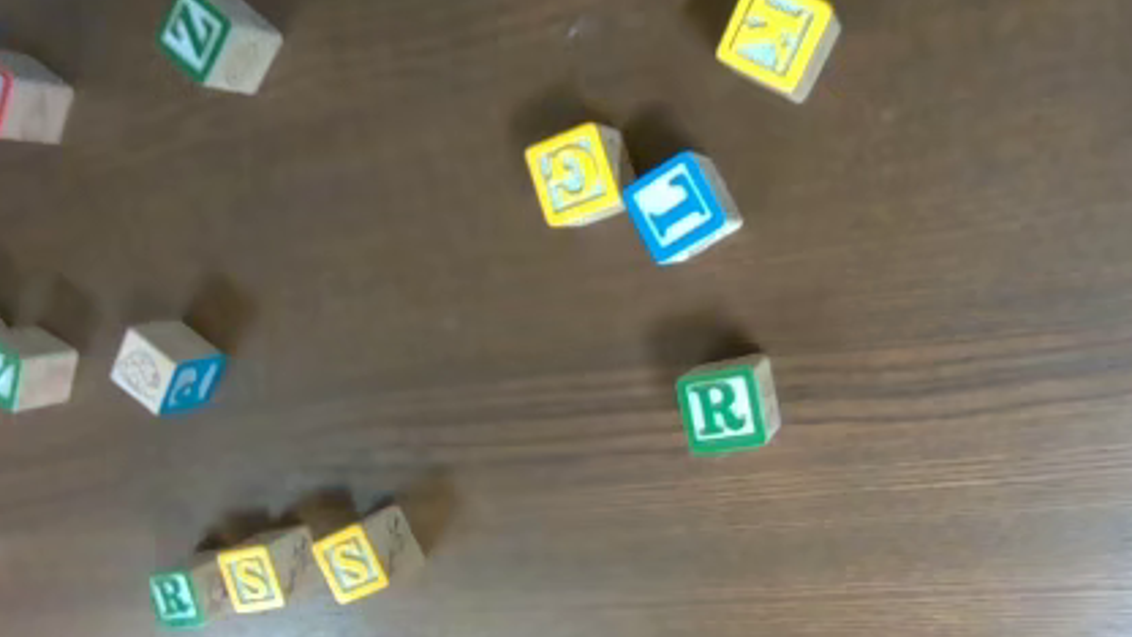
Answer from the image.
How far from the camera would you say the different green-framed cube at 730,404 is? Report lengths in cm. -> approx. 32.9 cm
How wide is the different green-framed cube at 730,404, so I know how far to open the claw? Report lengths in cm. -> approx. 3.5 cm
